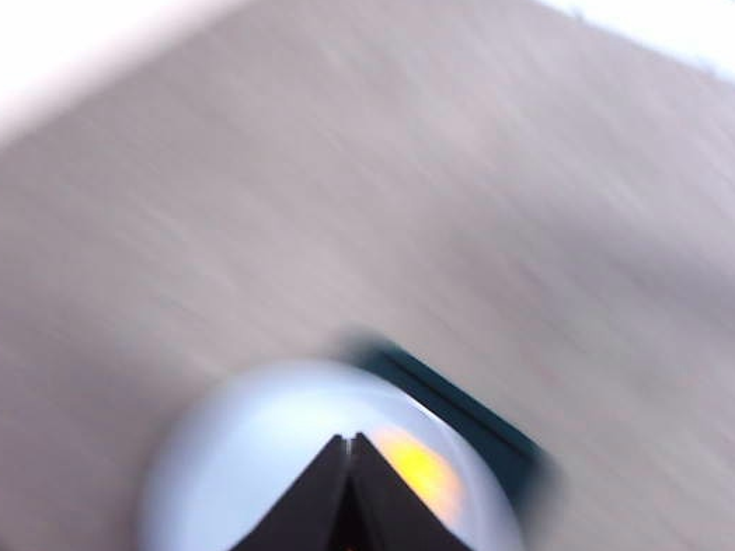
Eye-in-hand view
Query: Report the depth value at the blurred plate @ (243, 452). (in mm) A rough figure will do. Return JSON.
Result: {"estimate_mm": 422}
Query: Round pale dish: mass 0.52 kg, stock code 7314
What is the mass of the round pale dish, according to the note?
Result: The round pale dish has a mass of 0.52 kg.
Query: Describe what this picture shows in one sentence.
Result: A motion-blurred view from above shows a dark gripper over a round, pale dish with a yellow-orange item in it, next to a dark object on a greyish-brown surface.
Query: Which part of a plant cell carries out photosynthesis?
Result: The chloroplast
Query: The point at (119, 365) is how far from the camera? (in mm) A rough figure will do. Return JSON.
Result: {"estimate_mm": 460}
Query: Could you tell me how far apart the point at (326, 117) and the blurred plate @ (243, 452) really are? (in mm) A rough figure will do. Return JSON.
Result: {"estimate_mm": 356}
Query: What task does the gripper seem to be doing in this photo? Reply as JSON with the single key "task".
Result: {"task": "picking up or placing an item at a round, pale dish"}
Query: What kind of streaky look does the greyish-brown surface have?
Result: Diagonal motion-blur streaks
